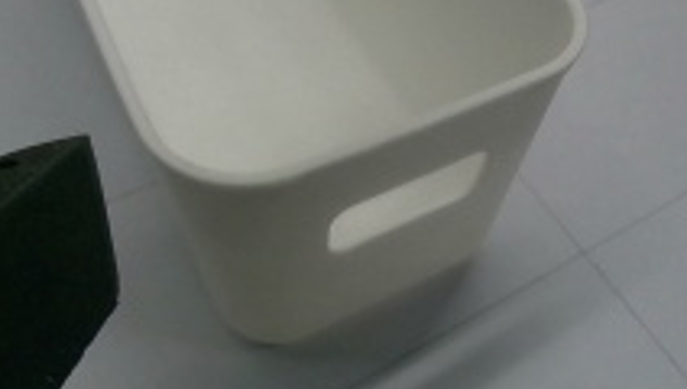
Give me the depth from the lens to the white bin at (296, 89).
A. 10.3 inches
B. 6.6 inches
A. 10.3 inches

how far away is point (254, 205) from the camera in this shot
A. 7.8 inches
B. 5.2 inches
B. 5.2 inches

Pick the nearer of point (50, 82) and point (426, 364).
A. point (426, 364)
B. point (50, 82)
A. point (426, 364)

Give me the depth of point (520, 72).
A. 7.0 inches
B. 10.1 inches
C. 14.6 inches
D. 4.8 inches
A. 7.0 inches

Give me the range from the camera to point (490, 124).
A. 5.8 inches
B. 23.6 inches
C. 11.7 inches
A. 5.8 inches

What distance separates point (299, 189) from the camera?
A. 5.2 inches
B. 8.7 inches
A. 5.2 inches

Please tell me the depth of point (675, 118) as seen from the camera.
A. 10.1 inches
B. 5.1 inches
A. 10.1 inches

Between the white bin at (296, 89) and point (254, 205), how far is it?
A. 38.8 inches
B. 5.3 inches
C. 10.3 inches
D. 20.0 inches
B. 5.3 inches

